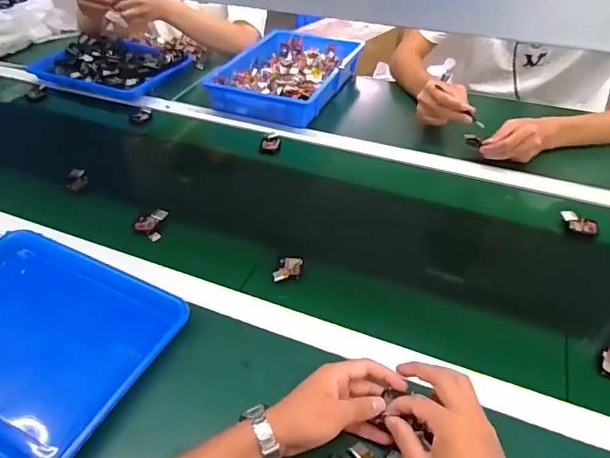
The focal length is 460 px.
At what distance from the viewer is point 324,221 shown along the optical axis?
857mm

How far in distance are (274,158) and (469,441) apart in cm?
61.4

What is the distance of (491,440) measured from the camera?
0.391 m

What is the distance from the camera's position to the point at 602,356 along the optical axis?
1.808 ft

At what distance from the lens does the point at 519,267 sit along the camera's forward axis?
0.826 meters

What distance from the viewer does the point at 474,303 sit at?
849mm

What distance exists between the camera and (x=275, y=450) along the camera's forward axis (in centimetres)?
41.2

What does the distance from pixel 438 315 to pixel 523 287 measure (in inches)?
11.21

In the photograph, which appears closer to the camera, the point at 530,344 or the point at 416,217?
the point at 530,344

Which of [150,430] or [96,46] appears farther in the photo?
[96,46]

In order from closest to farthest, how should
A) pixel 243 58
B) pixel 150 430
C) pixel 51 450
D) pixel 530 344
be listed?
pixel 51 450, pixel 150 430, pixel 530 344, pixel 243 58

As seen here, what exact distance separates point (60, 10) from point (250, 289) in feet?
3.773

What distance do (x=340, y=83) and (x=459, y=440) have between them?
32.26 inches

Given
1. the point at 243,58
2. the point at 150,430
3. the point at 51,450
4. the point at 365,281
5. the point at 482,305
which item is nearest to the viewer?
the point at 51,450

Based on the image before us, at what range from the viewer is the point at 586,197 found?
2.671ft

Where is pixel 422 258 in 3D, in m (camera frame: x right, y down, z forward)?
(0.217, 0.057, 0.872)

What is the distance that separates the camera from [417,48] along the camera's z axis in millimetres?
1060

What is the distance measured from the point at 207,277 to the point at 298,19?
88.54 inches

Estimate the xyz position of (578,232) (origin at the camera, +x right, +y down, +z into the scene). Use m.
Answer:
(0.408, 0.007, 0.712)

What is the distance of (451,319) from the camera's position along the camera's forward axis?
61.7 centimetres

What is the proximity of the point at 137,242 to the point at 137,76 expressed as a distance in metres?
0.494

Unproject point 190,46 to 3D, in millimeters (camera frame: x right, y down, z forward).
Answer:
(-286, -450, 1161)

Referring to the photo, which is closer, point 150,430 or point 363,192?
point 150,430
